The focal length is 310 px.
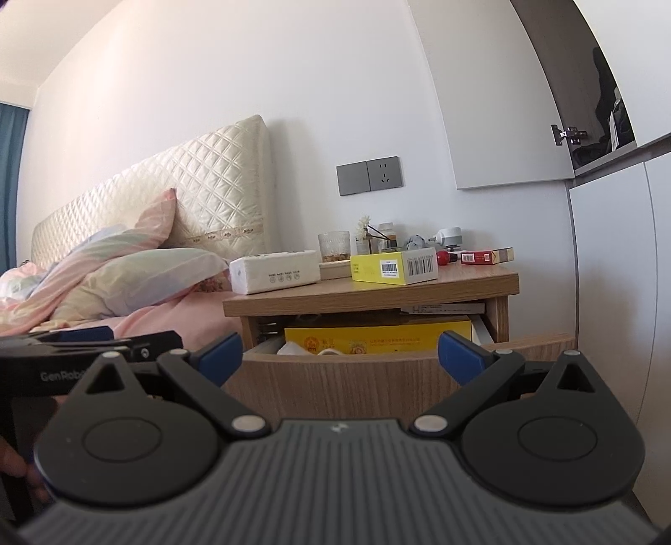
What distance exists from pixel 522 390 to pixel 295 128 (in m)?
0.92

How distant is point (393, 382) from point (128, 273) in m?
0.50

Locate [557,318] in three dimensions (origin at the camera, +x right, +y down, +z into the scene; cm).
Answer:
(59.9, 16.5, 69.8)

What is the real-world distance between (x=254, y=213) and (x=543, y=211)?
76.5 cm

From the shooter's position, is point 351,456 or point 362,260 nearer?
point 351,456

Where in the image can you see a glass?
[334,245]

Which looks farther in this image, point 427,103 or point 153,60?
point 153,60

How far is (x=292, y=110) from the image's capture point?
86.3 centimetres

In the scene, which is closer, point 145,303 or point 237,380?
point 237,380

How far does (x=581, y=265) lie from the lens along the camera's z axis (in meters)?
0.64

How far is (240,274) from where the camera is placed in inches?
18.91

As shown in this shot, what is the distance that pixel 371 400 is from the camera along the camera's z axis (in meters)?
0.20

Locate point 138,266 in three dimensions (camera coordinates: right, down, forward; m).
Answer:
(-0.376, 0.014, 0.492)

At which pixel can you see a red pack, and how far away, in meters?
(487, 256), 0.451 meters

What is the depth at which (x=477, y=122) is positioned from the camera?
0.71m

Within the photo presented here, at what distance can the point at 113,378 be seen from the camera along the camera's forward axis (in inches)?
2.62

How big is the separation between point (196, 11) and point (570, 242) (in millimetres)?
1668

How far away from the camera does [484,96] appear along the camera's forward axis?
69.3 centimetres

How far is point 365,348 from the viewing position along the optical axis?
16.84 inches
